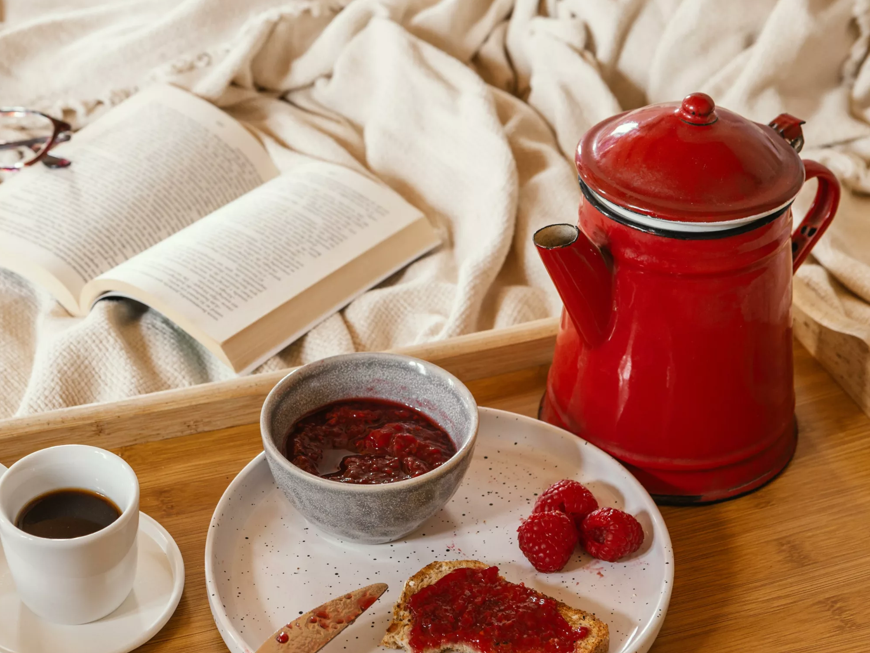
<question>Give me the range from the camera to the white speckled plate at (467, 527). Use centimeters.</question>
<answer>I'd say 80.7 cm.</answer>
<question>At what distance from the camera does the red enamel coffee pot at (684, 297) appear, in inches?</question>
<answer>30.5 in.</answer>
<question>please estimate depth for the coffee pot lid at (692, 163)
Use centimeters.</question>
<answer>Somewhere near 74.6 cm.</answer>
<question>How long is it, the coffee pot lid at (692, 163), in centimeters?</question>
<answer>It measures roughly 10.8 cm.</answer>
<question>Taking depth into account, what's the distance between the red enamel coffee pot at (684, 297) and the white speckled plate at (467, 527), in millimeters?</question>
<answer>They're about 160 mm apart.</answer>
